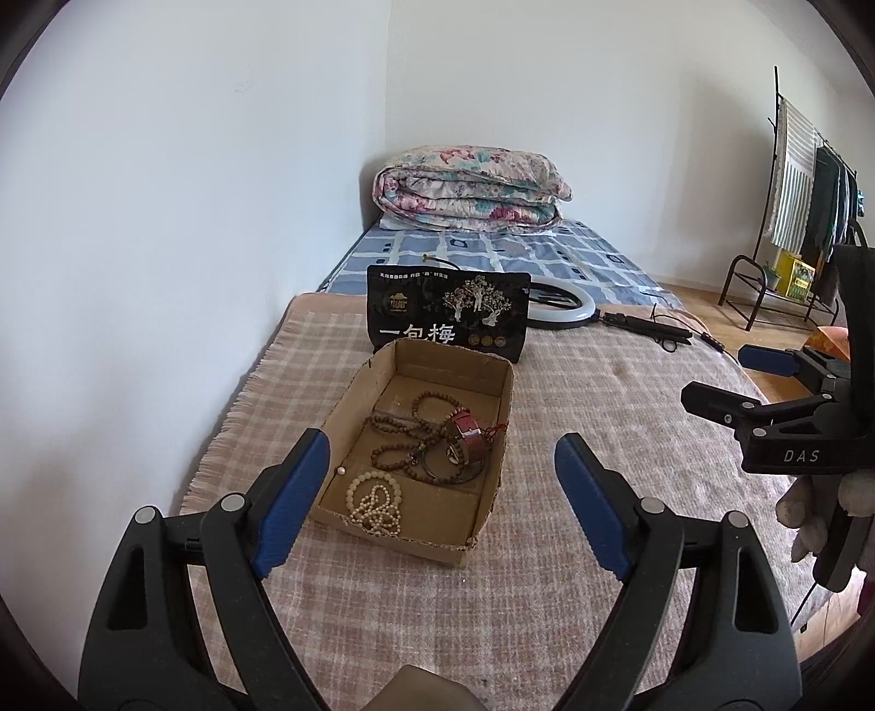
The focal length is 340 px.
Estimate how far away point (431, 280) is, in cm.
47.2
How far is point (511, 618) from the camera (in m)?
0.22
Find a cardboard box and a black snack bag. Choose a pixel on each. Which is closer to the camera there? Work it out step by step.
Cardboard box: at (442, 519), depth ≈ 29.9 cm
Black snack bag: at (472, 309), depth ≈ 48.9 cm
Comparison: 29.9 < 48.9
Closer: cardboard box
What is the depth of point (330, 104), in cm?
68.8
